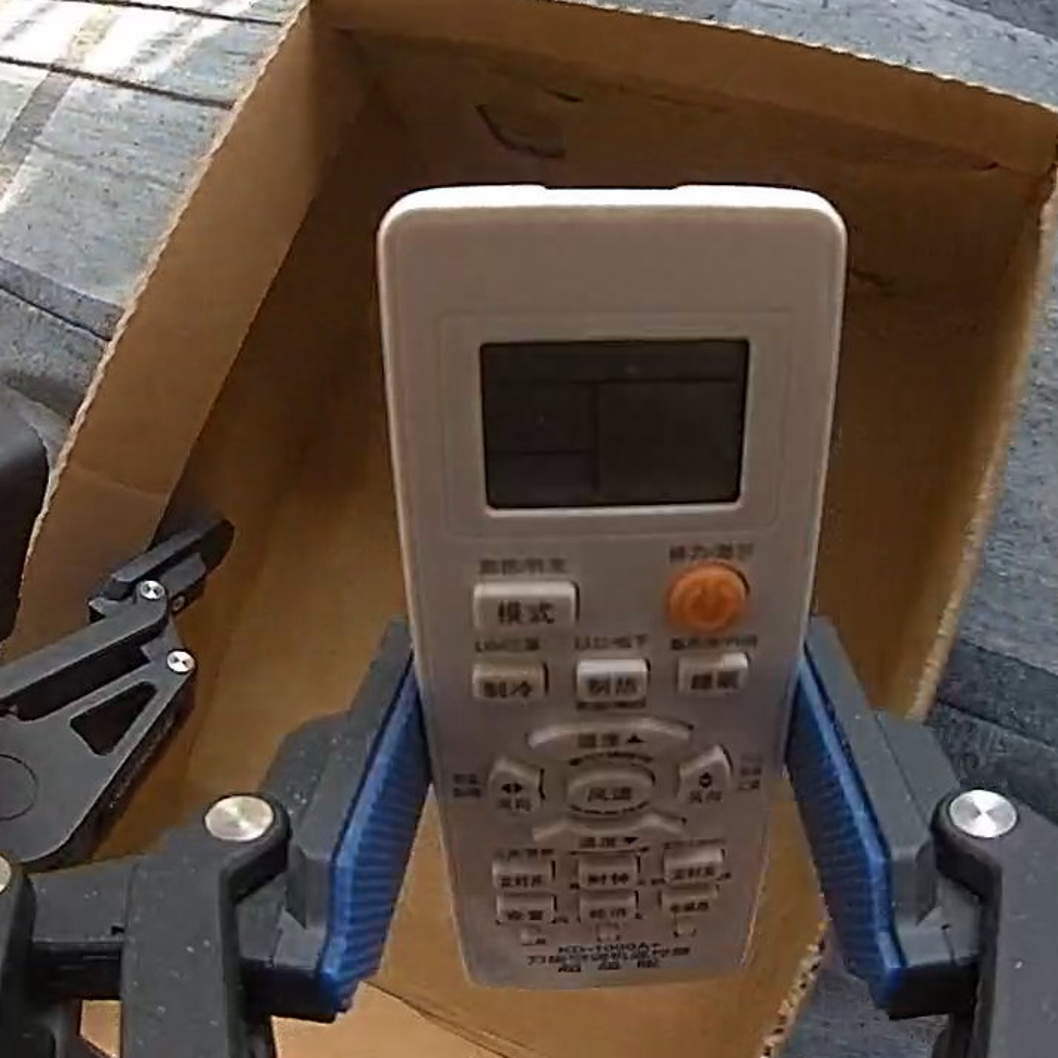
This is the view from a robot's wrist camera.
Prompt: Depth reading at the long white plastic remote control, in metres?
Response: about 0.089 m

Prompt: I need the width of the long white plastic remote control. In metres, please.
Response: about 0.044 m

